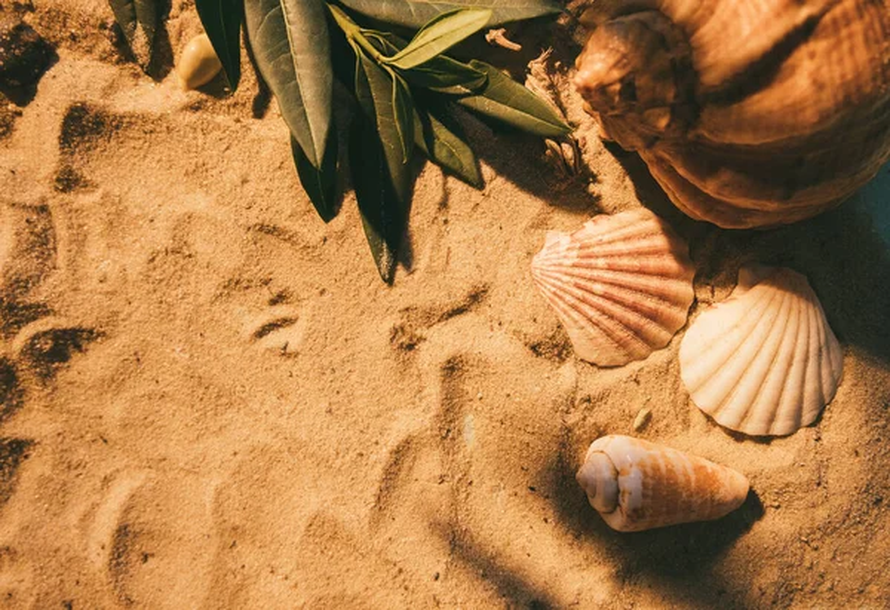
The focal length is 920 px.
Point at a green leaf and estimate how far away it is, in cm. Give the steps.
Location: (377, 198)
Endpoints: (359, 117), (392, 281)
Apparent size = √((392 - 359)² + (281 - 117)²) = 167 px
Actual size ≈ 4.3 cm
Depth = focal length × actual size / apparent size = 920 × 4.3 / 167 = 23.7 cm
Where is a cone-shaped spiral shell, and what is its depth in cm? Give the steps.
Location: (656, 484)
Endpoints: (576, 475), (746, 496)
Apparent size = √((746 - 576)² + (496 - 475)²) = 171 px
Actual size ≈ 4.4 cm
Depth = focal length × actual size / apparent size = 920 × 4.4 / 171 = 23.7 cm
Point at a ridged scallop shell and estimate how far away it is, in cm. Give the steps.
Location: (763, 355)
Endpoints: (736, 429), (792, 272)
Apparent size = √((792 - 736)² + (429 - 272)²) = 167 px
Actual size ≈ 4.3 cm
Depth = focal length × actual size / apparent size = 920 × 4.3 / 167 = 23.7 cm
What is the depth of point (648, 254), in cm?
24.2
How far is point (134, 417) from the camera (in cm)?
23.9
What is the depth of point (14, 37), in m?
0.237
